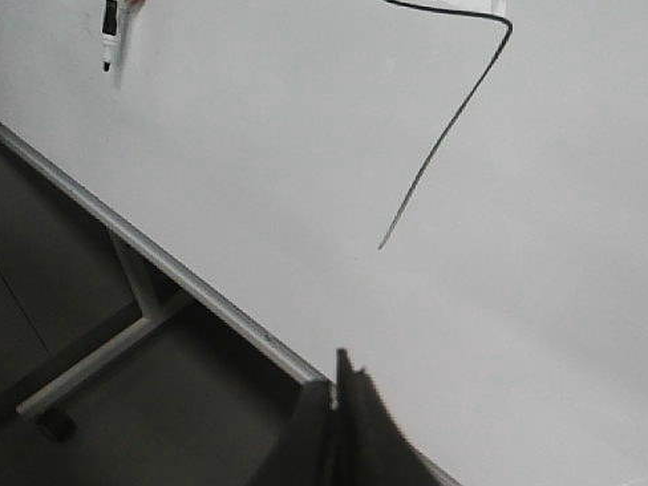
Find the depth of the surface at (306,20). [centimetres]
In camera coordinates, the surface at (306,20) has a depth of 45.4 cm.
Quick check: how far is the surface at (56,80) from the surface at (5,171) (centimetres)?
The actual distance between the surface at (56,80) and the surface at (5,171) is close to 34.6 cm.
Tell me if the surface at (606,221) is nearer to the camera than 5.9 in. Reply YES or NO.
NO
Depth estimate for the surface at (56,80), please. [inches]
Relative to the camera, the surface at (56,80) sits at a depth of 26.0 in.
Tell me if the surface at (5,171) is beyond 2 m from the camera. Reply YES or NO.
NO
